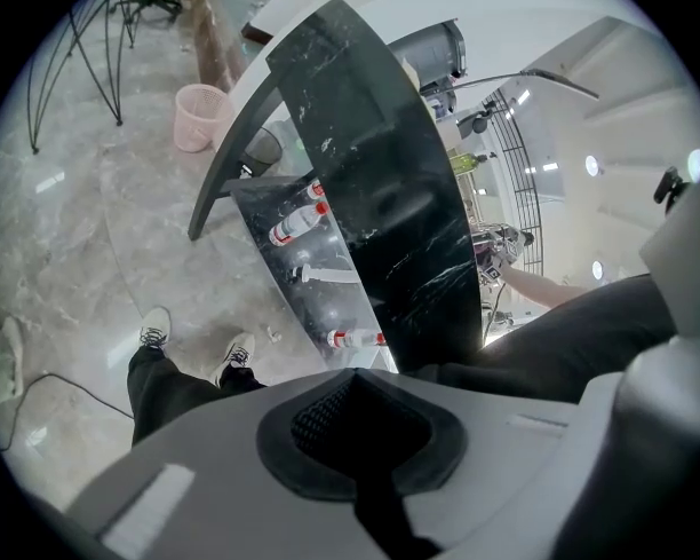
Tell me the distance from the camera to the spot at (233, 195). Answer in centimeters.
Its depth is about 43.6 cm.
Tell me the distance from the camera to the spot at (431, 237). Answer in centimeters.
Its depth is about 17.4 cm.
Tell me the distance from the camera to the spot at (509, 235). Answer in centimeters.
Its depth is about 43.2 cm.
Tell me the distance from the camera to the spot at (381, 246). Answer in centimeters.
Its depth is about 20.8 cm.
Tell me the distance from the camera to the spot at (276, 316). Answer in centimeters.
Its depth is about 85.4 cm.
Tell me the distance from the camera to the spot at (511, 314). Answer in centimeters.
Its depth is about 393.4 cm.
